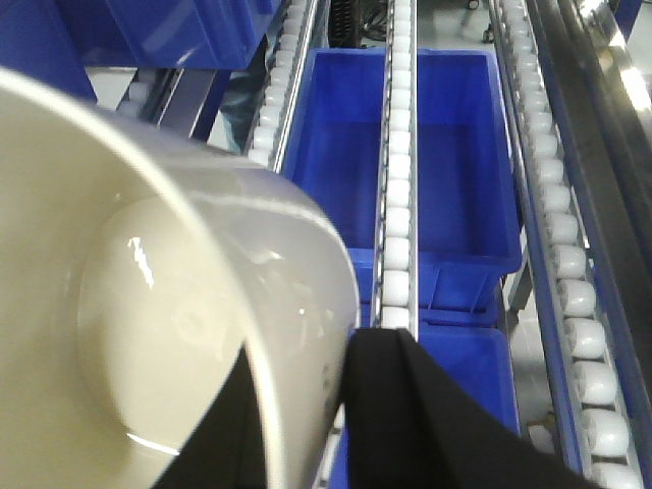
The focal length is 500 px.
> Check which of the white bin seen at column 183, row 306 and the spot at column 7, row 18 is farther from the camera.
the spot at column 7, row 18
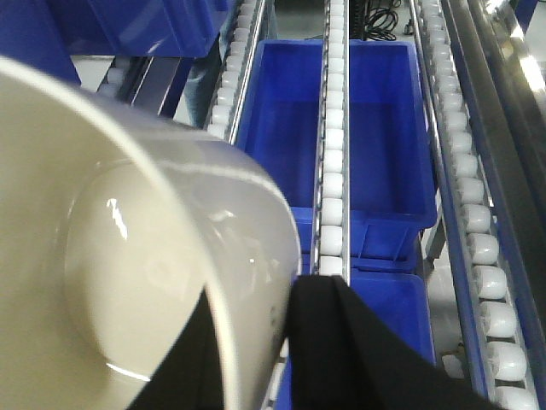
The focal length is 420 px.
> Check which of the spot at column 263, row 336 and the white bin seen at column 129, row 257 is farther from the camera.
the white bin seen at column 129, row 257
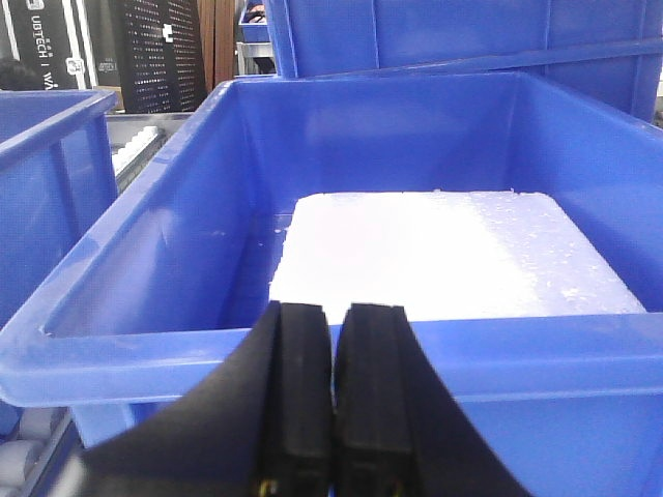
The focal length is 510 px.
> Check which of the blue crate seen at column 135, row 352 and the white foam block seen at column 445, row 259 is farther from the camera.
the white foam block
